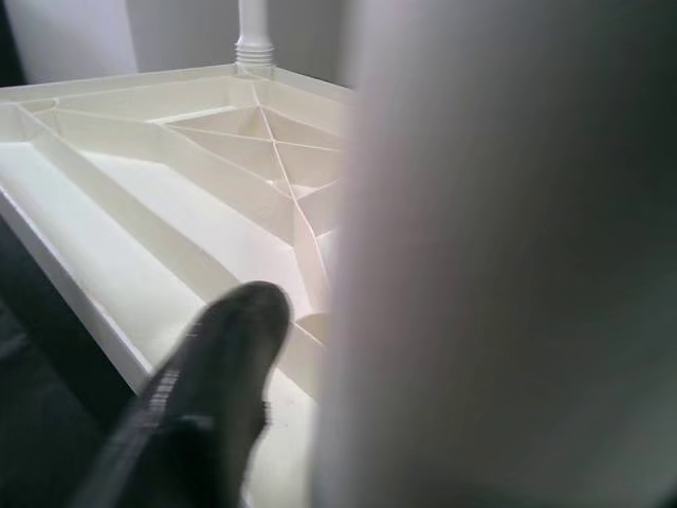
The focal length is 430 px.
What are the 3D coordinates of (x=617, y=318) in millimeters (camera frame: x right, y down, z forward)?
(43, 10, 64)

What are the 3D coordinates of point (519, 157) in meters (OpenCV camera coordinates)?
(0.032, -0.016, 0.074)

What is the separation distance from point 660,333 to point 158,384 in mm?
77

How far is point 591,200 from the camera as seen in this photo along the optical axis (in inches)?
2.41

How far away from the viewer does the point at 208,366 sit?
6.6cm

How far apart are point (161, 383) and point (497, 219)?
0.058 meters

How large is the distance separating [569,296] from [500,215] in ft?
0.053

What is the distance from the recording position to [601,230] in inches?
2.41

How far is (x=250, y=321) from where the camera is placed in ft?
0.251

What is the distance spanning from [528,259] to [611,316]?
0.015 meters

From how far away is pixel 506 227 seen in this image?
0.224 feet

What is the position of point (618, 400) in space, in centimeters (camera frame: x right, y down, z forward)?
(4.7, 2.5, 7.1)

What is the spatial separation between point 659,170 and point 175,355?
80 millimetres

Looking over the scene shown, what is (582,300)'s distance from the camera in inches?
2.54

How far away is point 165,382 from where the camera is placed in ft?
0.207

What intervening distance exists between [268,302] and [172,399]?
1.14 inches

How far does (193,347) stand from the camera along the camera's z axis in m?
0.069

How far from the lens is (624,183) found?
61 mm
